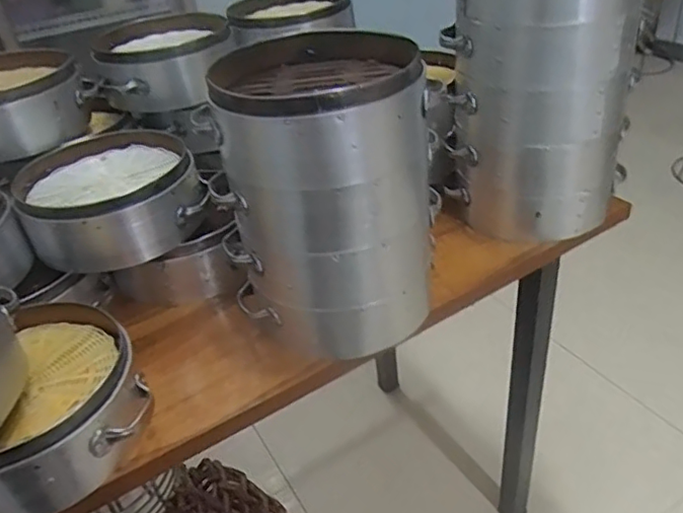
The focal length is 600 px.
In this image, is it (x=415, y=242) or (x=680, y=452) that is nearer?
(x=415, y=242)

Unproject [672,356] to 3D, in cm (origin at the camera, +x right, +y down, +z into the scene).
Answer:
(84.0, 25.3, 151.9)

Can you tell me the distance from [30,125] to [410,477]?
99.6 centimetres

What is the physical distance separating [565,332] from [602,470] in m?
0.445

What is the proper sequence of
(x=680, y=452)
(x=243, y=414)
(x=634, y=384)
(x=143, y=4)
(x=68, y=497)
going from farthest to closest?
(x=143, y=4) → (x=634, y=384) → (x=680, y=452) → (x=243, y=414) → (x=68, y=497)

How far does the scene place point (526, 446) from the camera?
104.4 cm

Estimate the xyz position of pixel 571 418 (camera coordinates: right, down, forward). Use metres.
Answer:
(0.497, 0.350, 1.295)

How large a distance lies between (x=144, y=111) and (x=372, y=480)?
2.943ft

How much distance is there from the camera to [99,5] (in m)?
2.036

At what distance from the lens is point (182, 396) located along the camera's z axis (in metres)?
0.557

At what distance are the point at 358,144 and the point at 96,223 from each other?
28.0 cm

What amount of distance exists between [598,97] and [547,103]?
0.174 ft

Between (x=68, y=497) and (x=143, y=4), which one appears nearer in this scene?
(x=68, y=497)

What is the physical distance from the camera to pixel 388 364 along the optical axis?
144.4 centimetres

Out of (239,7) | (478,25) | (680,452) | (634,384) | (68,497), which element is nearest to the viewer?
(68,497)

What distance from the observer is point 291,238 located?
54.5 centimetres

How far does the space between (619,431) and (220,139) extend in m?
1.111

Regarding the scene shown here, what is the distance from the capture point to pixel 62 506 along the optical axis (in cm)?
47.6

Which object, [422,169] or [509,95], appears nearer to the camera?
[422,169]

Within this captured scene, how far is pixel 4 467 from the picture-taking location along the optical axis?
43.6 centimetres

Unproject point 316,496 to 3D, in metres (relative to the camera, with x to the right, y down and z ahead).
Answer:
(-0.053, 0.507, 1.265)

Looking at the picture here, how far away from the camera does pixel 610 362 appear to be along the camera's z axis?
1517 mm

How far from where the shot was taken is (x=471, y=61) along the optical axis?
68.4 cm
